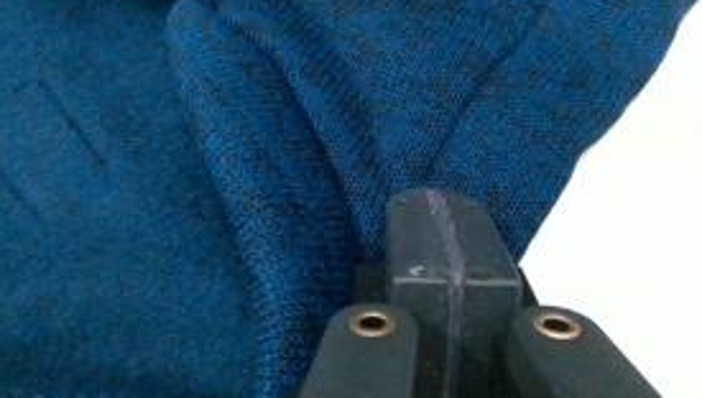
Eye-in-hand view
[INFO] point [276, 197] camera range (cm): 9.9
[INFO] point [333, 271] vs point [67, 113] farther: point [67, 113]
[INFO] point [80, 373] range from camera (cm): 9.2
[INFO] point [667, 192] camera depth (cm): 12.0
